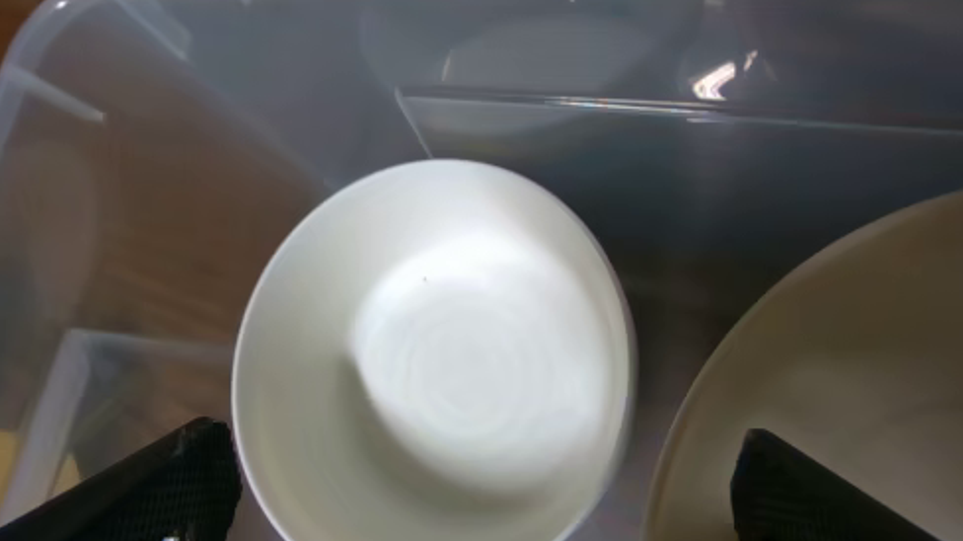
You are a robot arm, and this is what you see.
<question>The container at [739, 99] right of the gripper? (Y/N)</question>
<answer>Y</answer>
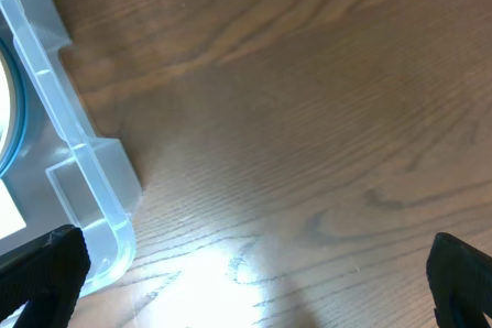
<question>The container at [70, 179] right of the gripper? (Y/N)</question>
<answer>N</answer>
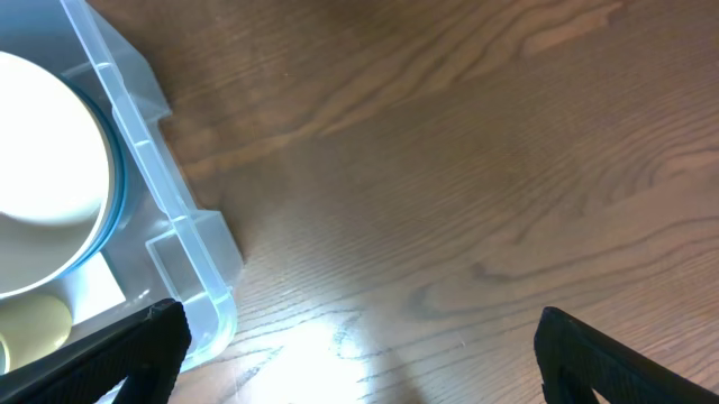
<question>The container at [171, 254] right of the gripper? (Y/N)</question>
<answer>N</answer>
